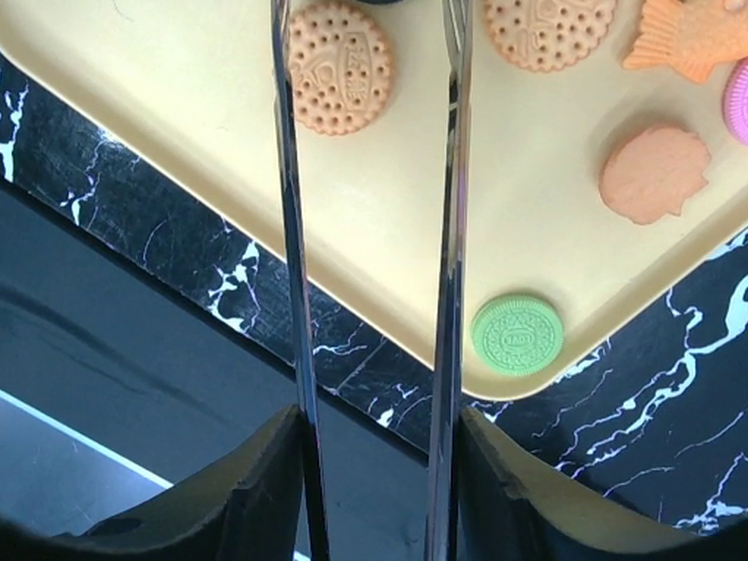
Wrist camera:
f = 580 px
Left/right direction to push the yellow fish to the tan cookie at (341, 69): left.
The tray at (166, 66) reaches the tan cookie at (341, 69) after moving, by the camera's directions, 7.4 centimeters to the right, 0.8 centimeters down and 1.3 centimeters back.
